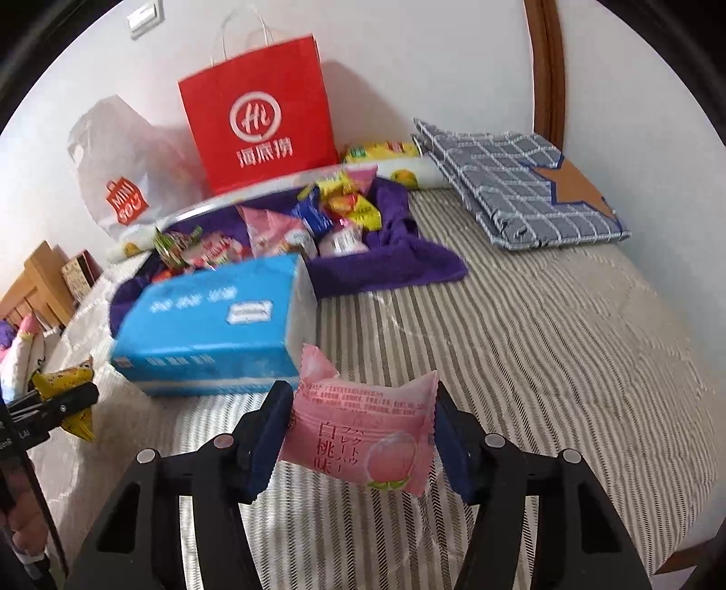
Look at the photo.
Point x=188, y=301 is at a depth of one hundred sixty-six millimetres.
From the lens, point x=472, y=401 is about one hundred fifty-seven millimetres away.
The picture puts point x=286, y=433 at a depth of one hundred six millimetres.
